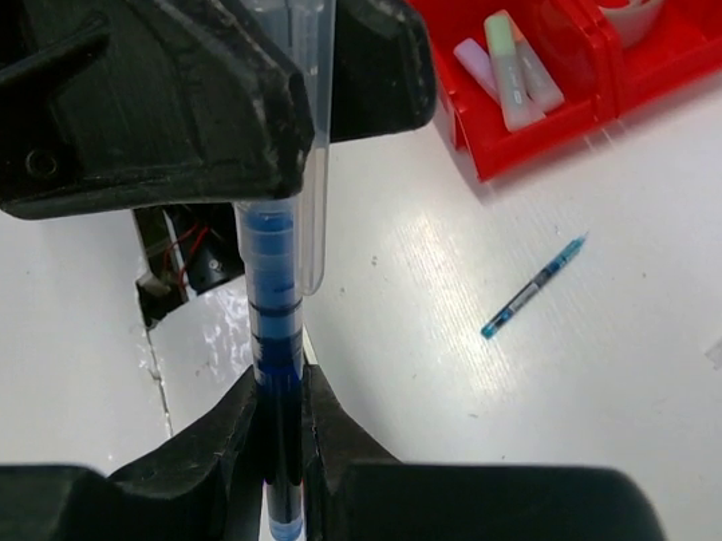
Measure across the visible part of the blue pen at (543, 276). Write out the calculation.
Physical size ≈ 12.2 cm
Endpoints: (483, 335), (586, 236)
Size in the image = √((586 - 483)² + (335 - 236)²) = 143 px
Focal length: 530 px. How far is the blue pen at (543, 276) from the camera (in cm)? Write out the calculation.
Distance = focal length · physical size / size in the image = 530 · 12.2 / 143 = 45.2 cm
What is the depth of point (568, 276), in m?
0.441
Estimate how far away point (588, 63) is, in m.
0.420
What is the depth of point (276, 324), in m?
0.104
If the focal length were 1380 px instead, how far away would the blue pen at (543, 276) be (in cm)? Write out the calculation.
Distance = focal length · physical size / size in the image = 1380 · 12.2 / 143 = 117.7 cm
